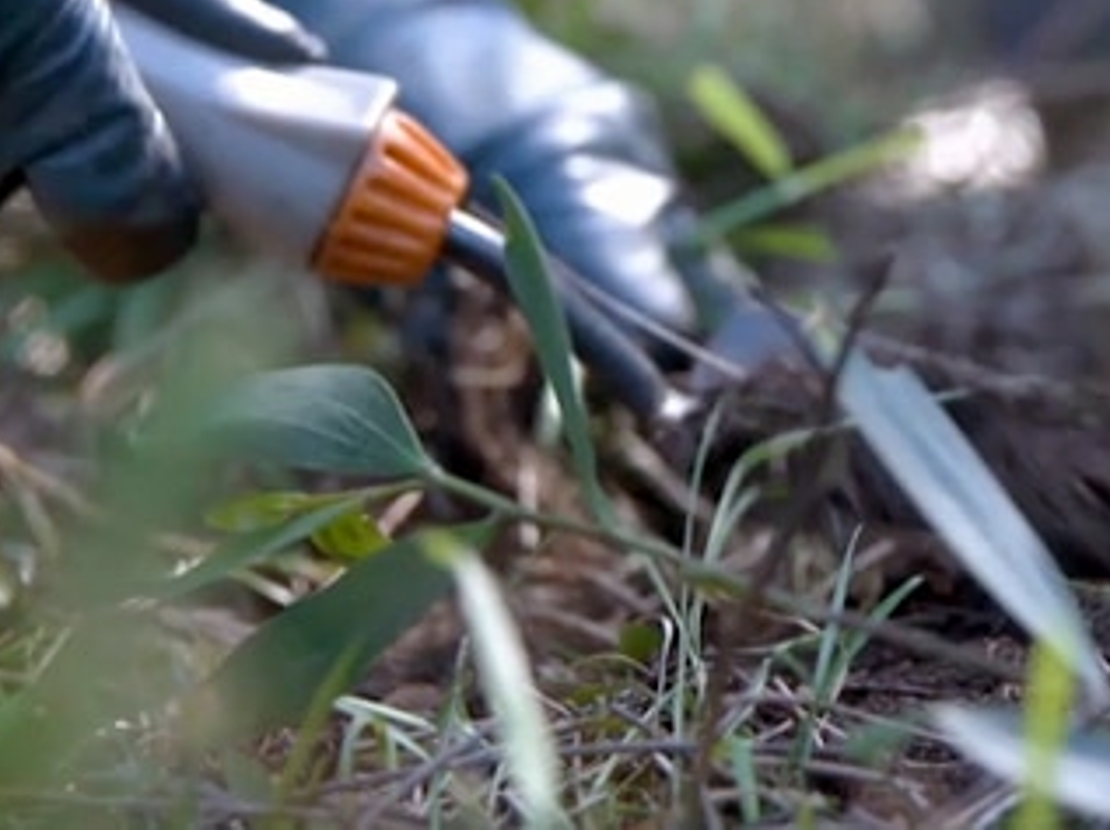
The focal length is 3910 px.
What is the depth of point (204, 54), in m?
0.818
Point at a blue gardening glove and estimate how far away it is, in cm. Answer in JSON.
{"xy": [481, 78], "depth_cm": 91.0}
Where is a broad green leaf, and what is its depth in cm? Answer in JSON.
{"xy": [551, 341], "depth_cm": 73.6}
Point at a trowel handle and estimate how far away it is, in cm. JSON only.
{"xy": [302, 159], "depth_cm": 80.5}
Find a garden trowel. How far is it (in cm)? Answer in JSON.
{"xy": [414, 222], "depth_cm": 81.4}
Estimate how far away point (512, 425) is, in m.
0.932
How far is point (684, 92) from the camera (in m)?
1.178
